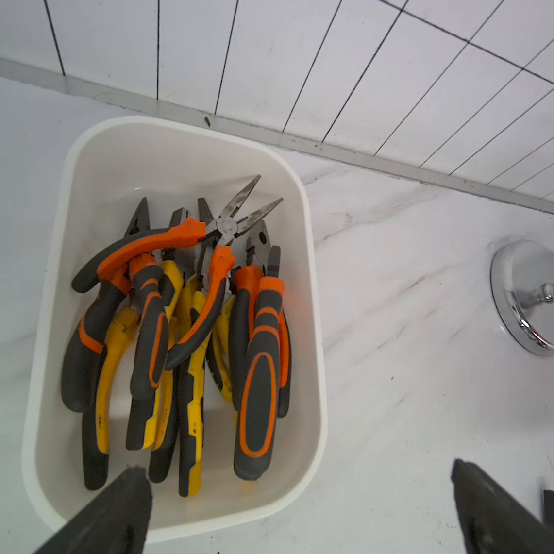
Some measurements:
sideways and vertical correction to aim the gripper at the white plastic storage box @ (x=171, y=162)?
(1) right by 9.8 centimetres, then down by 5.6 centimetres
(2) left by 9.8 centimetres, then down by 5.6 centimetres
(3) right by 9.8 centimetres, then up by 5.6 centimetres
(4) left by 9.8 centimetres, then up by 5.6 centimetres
(4)
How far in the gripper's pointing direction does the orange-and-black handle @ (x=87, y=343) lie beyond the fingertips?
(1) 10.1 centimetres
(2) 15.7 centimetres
(1)
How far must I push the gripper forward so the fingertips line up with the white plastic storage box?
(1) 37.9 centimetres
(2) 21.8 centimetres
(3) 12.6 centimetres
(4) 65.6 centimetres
(2)
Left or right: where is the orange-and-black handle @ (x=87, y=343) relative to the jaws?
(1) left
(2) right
(1)
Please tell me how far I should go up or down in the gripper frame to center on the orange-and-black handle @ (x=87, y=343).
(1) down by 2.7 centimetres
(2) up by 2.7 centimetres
(1)
